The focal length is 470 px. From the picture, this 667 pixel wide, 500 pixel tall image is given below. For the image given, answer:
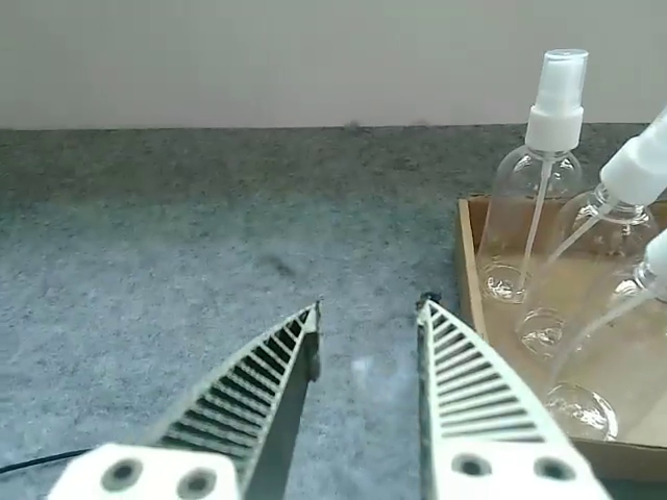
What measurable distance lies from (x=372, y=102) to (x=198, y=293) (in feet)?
0.787

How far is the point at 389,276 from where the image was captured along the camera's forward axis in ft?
0.996

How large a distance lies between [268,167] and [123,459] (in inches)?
13.48

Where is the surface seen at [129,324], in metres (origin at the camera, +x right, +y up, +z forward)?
(-0.123, -0.045, 0.287)

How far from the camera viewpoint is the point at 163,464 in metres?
0.077

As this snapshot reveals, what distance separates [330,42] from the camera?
39.8cm

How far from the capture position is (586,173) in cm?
37.2

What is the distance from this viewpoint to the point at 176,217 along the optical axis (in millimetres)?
360

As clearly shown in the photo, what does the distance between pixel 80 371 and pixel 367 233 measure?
0.196 metres

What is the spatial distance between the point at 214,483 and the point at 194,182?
34.4 cm

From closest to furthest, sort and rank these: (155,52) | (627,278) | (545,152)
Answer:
(627,278), (545,152), (155,52)

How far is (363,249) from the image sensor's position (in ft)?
1.061

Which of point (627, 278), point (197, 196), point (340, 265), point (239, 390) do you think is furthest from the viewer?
point (197, 196)

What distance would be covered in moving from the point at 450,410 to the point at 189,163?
371 mm

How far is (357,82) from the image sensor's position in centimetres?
41.9

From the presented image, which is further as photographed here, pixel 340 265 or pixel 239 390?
pixel 340 265

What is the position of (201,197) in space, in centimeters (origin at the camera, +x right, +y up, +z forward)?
(-10.5, 4.2, 37.7)

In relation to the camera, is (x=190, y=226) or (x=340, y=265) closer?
(x=340, y=265)

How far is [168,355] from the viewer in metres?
0.269

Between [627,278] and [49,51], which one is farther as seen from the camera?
[49,51]

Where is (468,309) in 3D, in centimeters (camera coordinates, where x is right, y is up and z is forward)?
(7.0, -3.1, 24.5)

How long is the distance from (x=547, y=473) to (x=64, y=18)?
477 mm

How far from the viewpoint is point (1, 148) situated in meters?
0.450
